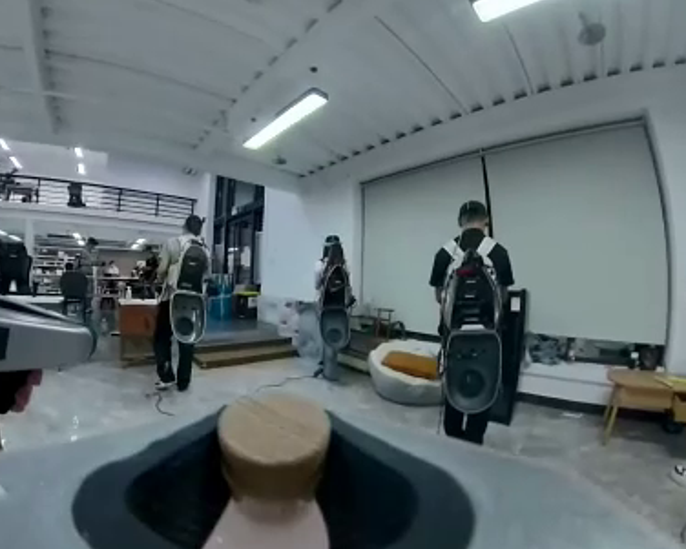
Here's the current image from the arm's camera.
relative depth pixel (x=325, y=332) wrt pixel (x=522, y=307):
1.0 m
d_depth(pixel (x=72, y=161), pixel (x=325, y=281)):
1.9 m
pixel (x=148, y=39) to pixel (x=72, y=161) straight line:
7.3 m
pixel (x=415, y=338) depth estimate:
3.8 m
